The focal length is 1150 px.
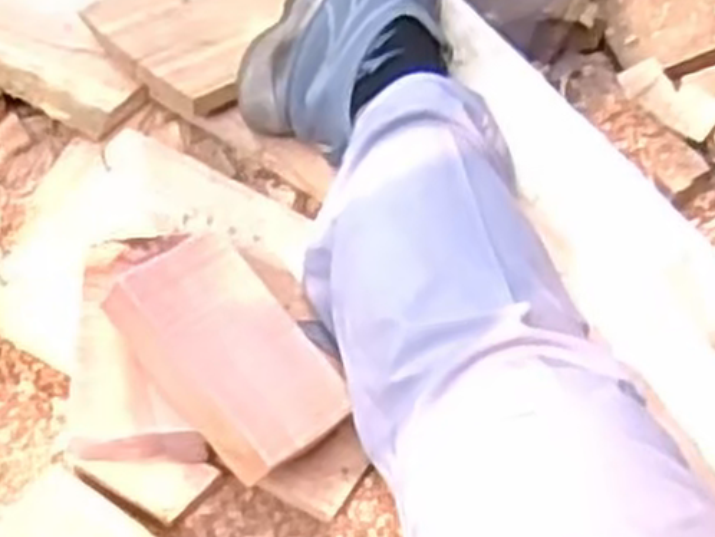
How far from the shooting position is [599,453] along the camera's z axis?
602mm

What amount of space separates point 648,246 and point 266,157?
13.18 inches

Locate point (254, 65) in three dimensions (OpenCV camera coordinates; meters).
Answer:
(-0.082, -0.164, 0.952)

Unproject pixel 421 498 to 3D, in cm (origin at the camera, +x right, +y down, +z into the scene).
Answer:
(3.6, 13.0, 64.1)

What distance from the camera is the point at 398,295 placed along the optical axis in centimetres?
74.0

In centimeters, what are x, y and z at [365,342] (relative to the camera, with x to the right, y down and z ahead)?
(0.6, 4.8, 74.6)

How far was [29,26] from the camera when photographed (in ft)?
3.723

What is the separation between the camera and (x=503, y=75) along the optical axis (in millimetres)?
989

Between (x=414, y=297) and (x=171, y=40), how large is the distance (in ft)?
1.467

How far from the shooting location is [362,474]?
0.790 m

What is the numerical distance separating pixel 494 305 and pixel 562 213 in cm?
24.2

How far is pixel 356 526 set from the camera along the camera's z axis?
2.533 ft

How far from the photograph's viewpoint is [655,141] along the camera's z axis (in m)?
0.958

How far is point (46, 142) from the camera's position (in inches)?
43.06

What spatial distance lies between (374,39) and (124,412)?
1.232ft

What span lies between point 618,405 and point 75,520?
1.194 feet

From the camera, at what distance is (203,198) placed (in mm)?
920
